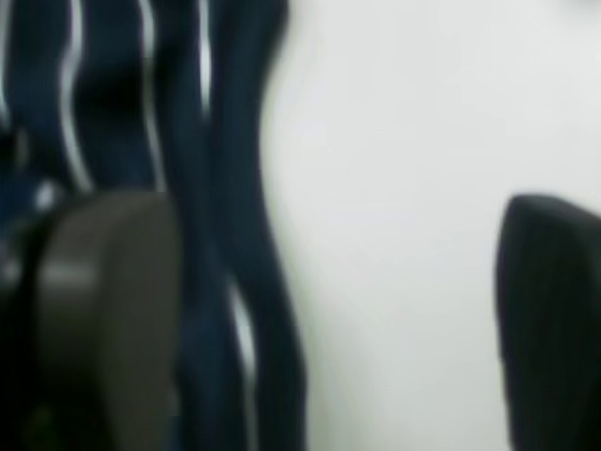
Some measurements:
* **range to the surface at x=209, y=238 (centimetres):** 23.5
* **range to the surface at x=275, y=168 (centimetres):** 23.7
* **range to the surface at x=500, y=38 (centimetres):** 22.6
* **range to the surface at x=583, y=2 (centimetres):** 22.0
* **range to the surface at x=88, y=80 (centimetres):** 26.3
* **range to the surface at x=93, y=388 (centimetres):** 8.5
